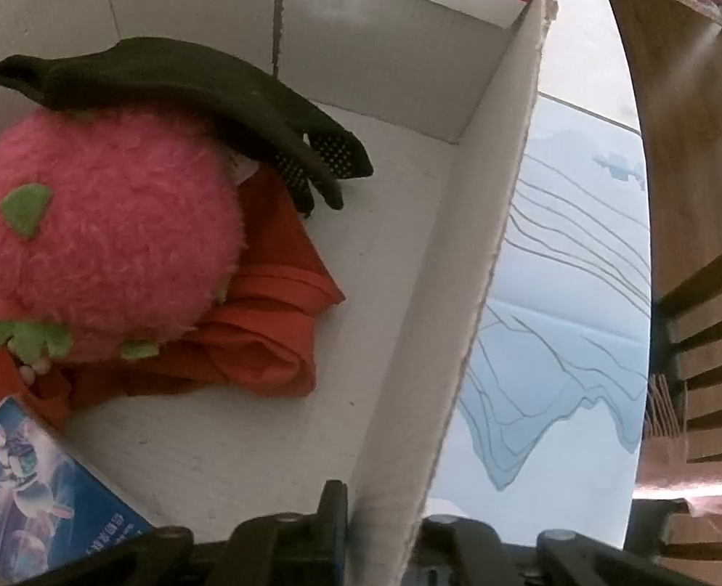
Does the spot at pixel (x=646, y=390) or the spot at pixel (x=668, y=385) sit farther from the camera? Answer: The spot at pixel (x=668, y=385)
How much distance separates the camera from the spot at pixel (x=463, y=402) in centimetres? Answer: 22.8 centimetres
Give the 3D distance separating the spot at pixel (x=280, y=320) and the spot at pixel (x=137, y=94). (in centimetres) Answer: 9.0 centimetres
depth from camera for the spot at pixel (x=280, y=320)
(in centimetres) Answer: 18.7 centimetres
Can you see whether the spot at pixel (x=137, y=94) or the spot at pixel (x=683, y=176) is farther from the camera? Answer: The spot at pixel (x=683, y=176)
